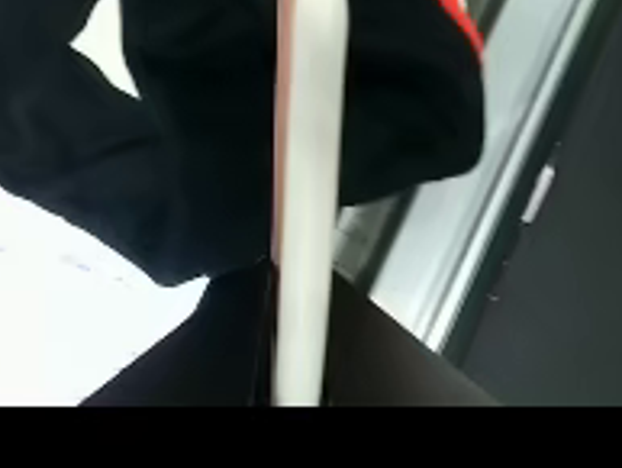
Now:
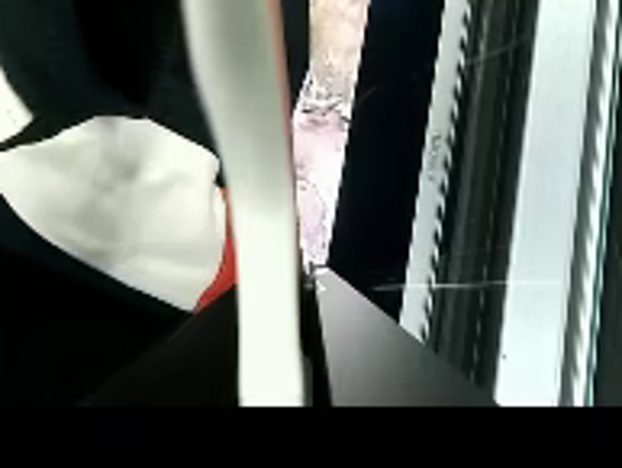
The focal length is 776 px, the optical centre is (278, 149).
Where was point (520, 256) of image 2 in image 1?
out of view
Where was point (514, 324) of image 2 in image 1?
out of view
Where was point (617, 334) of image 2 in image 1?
out of view
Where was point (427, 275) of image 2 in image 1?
out of view
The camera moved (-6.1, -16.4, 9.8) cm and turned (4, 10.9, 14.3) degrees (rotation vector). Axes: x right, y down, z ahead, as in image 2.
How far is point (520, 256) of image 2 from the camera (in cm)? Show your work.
Same point in image 1: out of view, so can't triangulate
Estimated depth ≈ 31.7 cm
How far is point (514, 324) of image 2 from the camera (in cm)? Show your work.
Same point in image 1: out of view, so can't triangulate
Estimated depth ≈ 31.0 cm
